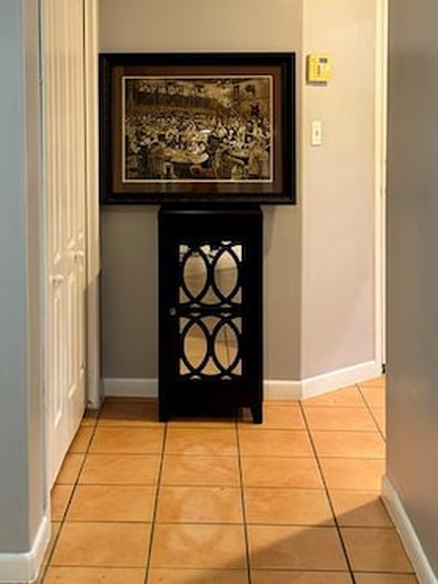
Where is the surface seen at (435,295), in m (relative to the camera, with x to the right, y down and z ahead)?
(0.56, 0.00, 2.37)

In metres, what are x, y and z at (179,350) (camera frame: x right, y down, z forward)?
(-0.17, 0.24, 3.87)

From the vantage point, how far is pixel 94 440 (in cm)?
367

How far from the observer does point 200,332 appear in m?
3.88

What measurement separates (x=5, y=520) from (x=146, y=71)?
209cm

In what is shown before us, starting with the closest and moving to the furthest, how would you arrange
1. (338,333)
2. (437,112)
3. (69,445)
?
(437,112) → (69,445) → (338,333)

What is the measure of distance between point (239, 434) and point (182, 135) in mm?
1304

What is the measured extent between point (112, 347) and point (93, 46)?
4.56 feet

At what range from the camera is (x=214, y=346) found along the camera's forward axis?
12.7 ft

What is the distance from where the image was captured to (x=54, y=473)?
3.18 meters

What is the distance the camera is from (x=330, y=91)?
4.00 meters

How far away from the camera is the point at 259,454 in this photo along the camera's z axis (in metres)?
3.56

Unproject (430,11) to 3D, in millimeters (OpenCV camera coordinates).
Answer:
(565, -743, 2288)

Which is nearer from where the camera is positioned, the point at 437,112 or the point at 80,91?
the point at 437,112

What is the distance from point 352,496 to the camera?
3215 mm

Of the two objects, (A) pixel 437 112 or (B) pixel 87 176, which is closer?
(A) pixel 437 112

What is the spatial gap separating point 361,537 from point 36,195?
57.7 inches

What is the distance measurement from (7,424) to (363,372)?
2.34m

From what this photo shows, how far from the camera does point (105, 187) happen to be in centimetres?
393

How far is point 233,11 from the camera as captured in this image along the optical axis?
3819 millimetres

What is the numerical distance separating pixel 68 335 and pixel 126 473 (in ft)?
1.79

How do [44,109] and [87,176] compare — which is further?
[87,176]

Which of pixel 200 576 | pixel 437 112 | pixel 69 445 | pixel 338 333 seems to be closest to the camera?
pixel 437 112
